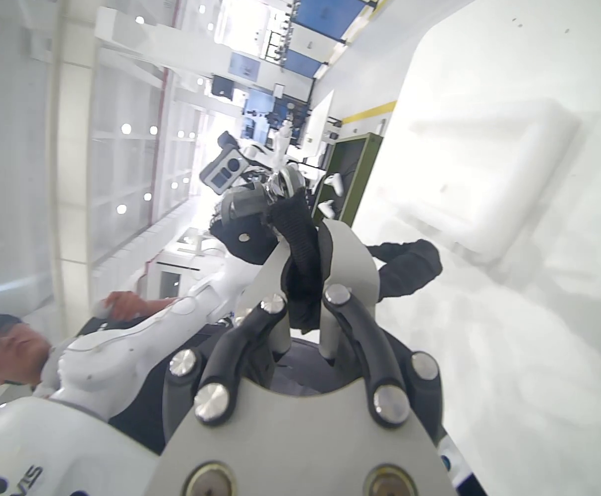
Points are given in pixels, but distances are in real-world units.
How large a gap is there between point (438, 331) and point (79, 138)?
13.921 feet

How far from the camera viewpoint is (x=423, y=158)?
39.7 cm

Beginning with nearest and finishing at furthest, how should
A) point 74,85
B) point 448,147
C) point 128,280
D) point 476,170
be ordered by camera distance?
point 476,170 → point 448,147 → point 74,85 → point 128,280

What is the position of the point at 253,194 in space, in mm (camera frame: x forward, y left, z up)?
(119, 23, 27)

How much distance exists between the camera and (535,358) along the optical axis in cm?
20.9

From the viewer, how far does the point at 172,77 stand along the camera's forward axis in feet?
16.494

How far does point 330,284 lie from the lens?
0.305 feet

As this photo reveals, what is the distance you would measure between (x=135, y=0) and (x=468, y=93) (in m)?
5.067

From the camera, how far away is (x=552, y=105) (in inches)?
7.46

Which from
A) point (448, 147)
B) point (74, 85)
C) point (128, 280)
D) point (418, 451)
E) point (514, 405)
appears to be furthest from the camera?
point (128, 280)

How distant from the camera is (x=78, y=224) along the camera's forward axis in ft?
10.597

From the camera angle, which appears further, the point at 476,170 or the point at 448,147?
the point at 448,147

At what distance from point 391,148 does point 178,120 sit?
6.750m

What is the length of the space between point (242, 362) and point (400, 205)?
15.17 inches

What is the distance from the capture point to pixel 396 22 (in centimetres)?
251.6

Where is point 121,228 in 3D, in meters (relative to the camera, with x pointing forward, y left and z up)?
(4.699, 3.587, 0.388)

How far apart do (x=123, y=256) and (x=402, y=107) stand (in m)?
5.522

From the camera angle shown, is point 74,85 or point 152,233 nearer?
point 74,85

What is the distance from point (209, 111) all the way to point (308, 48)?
279.2cm

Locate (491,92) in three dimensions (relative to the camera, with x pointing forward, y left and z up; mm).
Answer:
(305, -267, 218)

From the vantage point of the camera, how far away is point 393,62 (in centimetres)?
238.2

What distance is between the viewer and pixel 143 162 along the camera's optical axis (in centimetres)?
497.4

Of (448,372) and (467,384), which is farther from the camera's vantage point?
(448,372)
